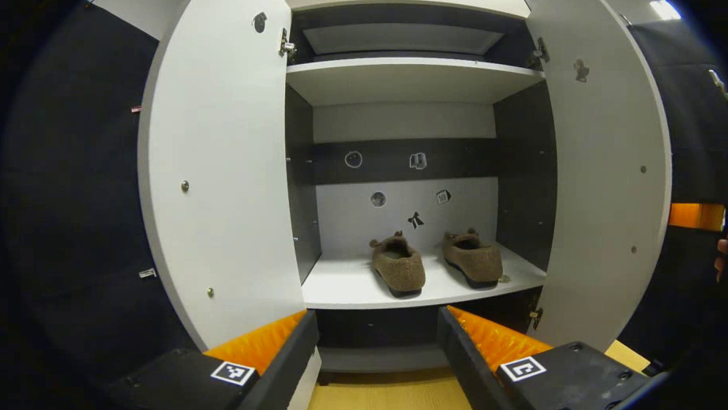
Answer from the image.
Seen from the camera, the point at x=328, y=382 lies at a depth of 48.7 cm.
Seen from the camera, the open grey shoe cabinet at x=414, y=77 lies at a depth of 41.8 cm.
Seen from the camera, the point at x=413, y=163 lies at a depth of 63.6 cm.
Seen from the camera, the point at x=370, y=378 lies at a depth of 50.2 cm.
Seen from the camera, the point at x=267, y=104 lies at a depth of 29.4 cm.
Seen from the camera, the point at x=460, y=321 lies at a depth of 12.2 cm.
